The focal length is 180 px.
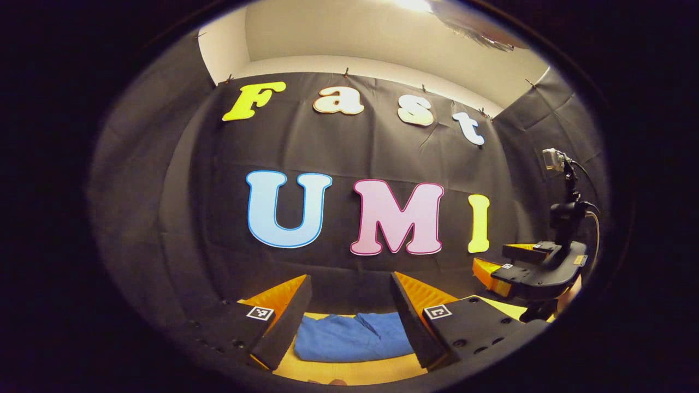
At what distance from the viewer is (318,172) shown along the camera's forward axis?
2.056 feet

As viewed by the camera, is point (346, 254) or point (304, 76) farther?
point (304, 76)

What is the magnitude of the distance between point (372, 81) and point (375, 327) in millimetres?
1271

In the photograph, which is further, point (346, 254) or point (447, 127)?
point (447, 127)

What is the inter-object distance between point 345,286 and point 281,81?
1.163 meters

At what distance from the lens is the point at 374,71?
0.882 m

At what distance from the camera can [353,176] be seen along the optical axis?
63.0 centimetres

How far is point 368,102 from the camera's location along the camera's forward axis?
0.694 m

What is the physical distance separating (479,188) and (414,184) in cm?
35.8

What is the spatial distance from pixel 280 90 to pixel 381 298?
1.179 metres

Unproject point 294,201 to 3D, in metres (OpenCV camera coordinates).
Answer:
(-0.198, 0.002, 0.604)

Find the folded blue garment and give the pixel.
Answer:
(353,337)

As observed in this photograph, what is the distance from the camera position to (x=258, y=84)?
26.18 inches

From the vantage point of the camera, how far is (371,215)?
597mm

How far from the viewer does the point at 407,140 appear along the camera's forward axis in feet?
2.206

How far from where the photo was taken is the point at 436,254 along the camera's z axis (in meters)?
0.593

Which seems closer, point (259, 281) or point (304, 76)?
point (259, 281)

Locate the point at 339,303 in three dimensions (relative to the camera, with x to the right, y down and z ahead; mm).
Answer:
(-36, 445, 564)
